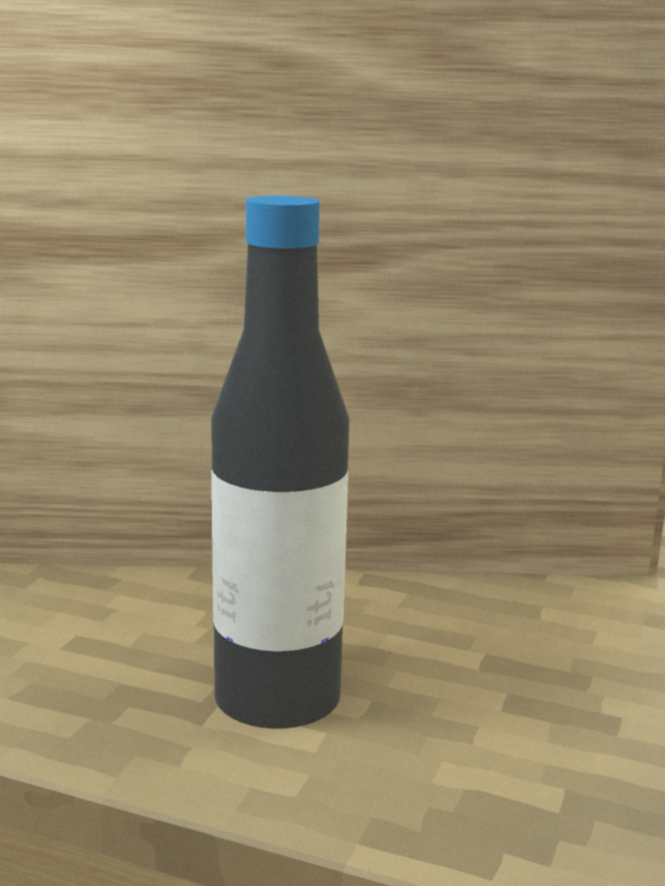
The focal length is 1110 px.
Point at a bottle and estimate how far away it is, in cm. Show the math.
Pixel: (279, 487)
Edges: (280, 195), (280, 728)
Apparent size = 728 − 195 = 533 px
Actual size ≈ 23.4 cm
Depth = focal length × actual size / apparent size = 1110 × 23.4 / 533 = 48.7 cm
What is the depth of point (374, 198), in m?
0.582
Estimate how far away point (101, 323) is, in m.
0.603
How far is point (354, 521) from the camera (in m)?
0.643
